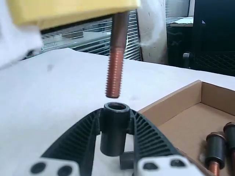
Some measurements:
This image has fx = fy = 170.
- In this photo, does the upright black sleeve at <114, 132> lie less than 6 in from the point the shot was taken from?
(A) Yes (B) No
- A
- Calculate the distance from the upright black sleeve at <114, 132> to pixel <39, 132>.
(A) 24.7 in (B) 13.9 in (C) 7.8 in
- C
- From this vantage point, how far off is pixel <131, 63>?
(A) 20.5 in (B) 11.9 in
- A
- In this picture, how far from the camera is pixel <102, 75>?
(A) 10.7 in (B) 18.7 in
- B
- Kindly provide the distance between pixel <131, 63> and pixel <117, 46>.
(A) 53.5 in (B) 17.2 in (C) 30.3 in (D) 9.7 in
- B
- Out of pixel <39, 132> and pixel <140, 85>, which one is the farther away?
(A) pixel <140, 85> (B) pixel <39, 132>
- A
